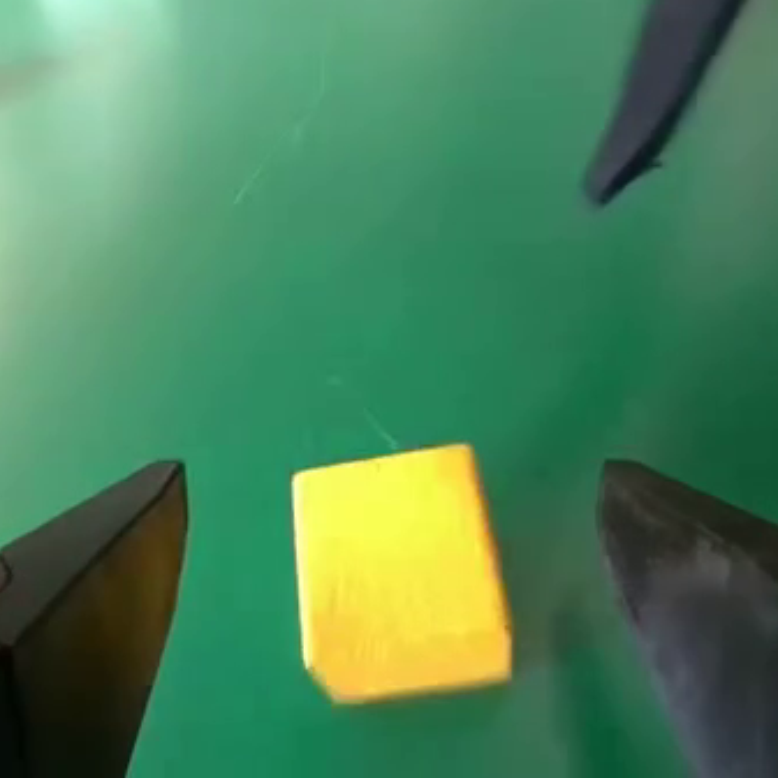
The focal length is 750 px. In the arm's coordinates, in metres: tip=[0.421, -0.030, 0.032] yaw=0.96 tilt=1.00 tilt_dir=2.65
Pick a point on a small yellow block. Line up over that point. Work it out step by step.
Small yellow block: pixel (397, 570)
Where the gripper would land: (402, 506)
Error right in the picture: about -0.002 m
Error up in the picture: about -0.010 m
Picture right, in the arm's axes = (cos(yaw), sin(yaw)) = (cos(0.96), sin(0.96)) = (0.574, 0.819)
Picture up, in the arm's axes = (-sin(yaw), cos(yaw)) = (-0.819, 0.574)
Move = error right * picture right + error up * picture up = -0.002 * (0.574, 0.819) + (-0.010) * (-0.819, 0.574) = (0.007, -0.007) m
Goal = tip + move = (0.421, -0.030) + (0.007, -0.007) = (0.428, -0.037) m
Distance to move = sqrt(0.007^2 + (-0.007)^2) = 0.010 m
Lined up before moving (within 0.02 m)? 0.010 < 0.02, so yes
